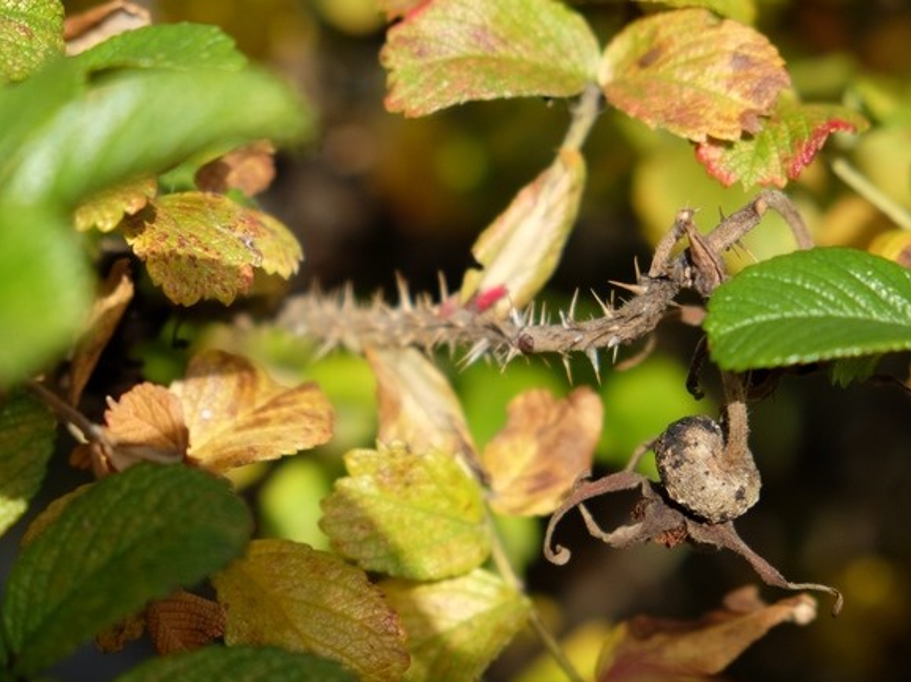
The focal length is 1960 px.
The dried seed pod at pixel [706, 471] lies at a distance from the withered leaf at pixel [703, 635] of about 0.05 m.
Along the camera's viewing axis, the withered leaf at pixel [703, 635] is 0.32 m out.
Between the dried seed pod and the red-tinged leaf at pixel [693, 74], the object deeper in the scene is the red-tinged leaf.
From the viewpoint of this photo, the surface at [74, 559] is 0.26 m away.
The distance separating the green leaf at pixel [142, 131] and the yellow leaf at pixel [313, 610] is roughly 0.09 m.
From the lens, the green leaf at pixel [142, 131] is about 0.23 m away.
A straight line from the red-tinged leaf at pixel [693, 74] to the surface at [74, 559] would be 0.14 m long.
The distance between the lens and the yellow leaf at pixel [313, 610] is 0.30 m.
